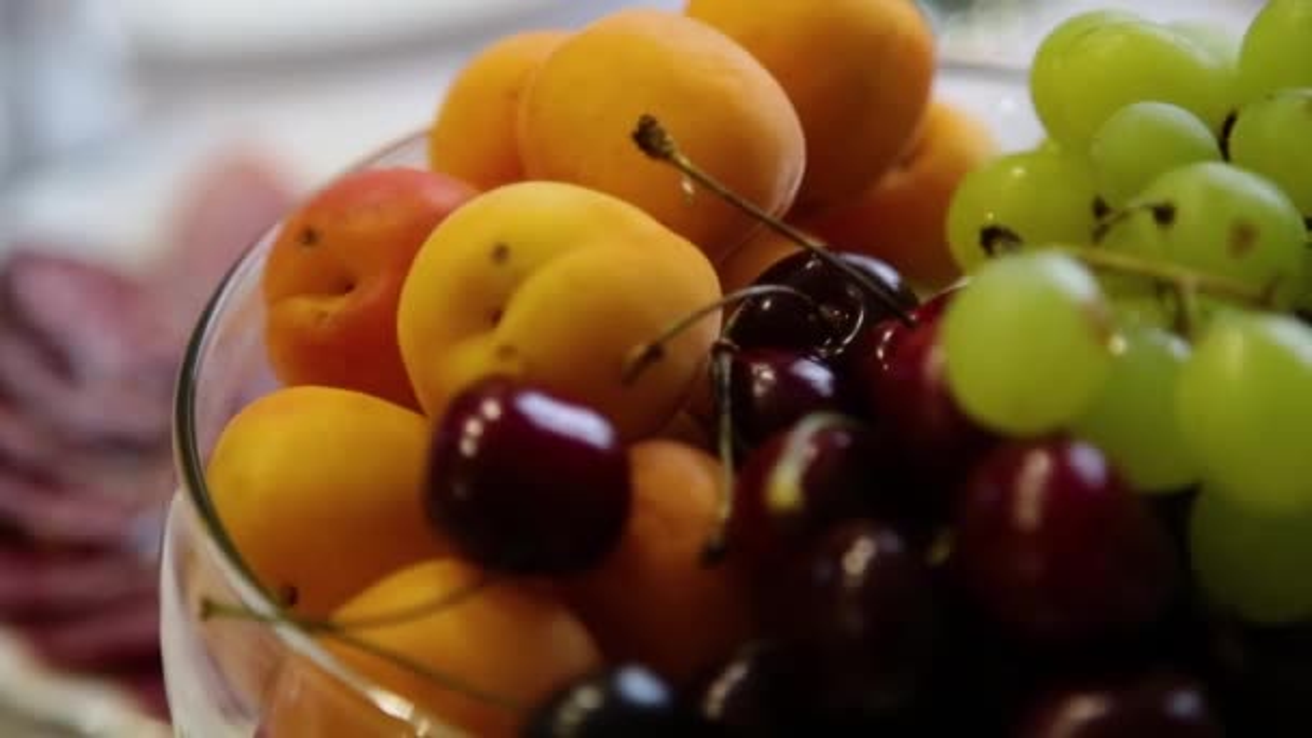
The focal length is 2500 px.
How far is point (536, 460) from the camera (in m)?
0.280
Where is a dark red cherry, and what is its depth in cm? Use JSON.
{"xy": [1060, 544], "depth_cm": 26.6}
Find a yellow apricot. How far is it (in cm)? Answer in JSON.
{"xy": [555, 303], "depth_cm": 30.9}
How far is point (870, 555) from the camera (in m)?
0.269
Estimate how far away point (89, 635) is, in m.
0.517
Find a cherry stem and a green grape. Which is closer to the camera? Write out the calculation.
Cherry stem: at (365, 646), depth ≈ 28.7 cm
Green grape: at (1125, 78), depth ≈ 35.0 cm
Comparison: 28.7 < 35.0
Closer: cherry stem
